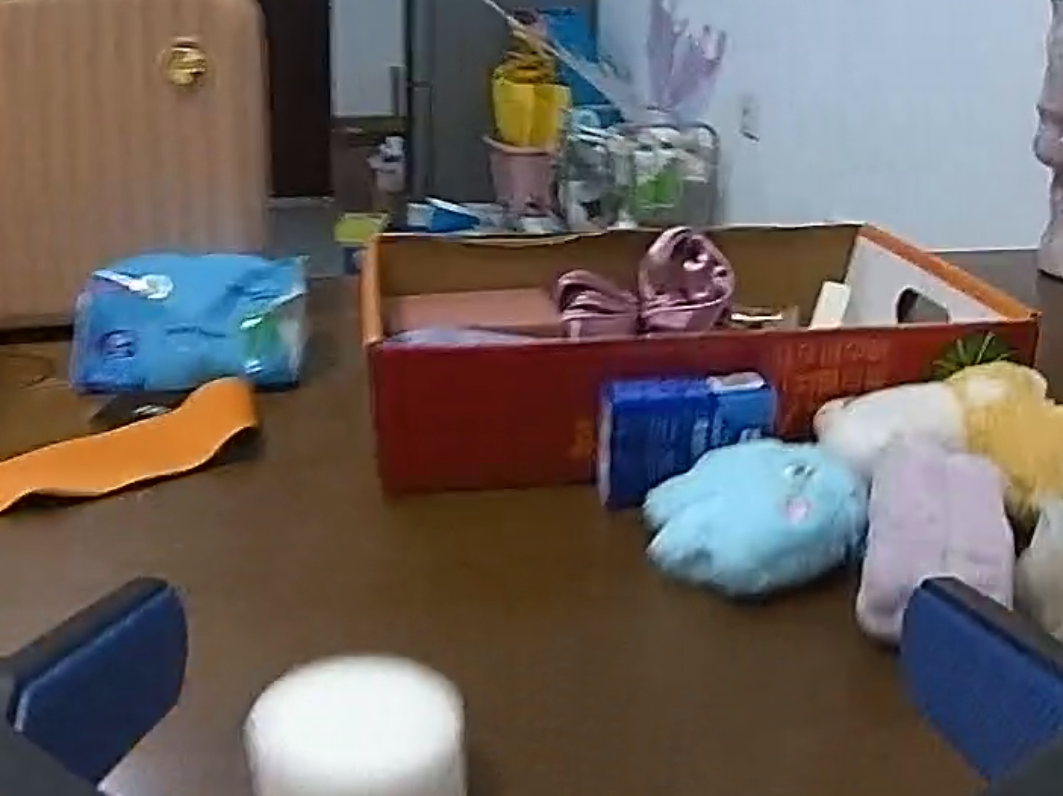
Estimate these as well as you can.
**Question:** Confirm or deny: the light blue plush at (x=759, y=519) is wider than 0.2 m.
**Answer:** no

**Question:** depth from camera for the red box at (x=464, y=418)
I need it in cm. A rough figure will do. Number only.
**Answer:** 48

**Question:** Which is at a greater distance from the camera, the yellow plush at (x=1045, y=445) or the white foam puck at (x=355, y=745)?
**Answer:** yellow plush

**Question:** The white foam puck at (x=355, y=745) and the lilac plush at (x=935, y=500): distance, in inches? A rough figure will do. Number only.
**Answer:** 9

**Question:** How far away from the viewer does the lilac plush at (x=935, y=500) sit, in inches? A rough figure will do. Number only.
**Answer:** 15

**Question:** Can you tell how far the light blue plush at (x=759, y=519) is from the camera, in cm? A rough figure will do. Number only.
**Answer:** 40

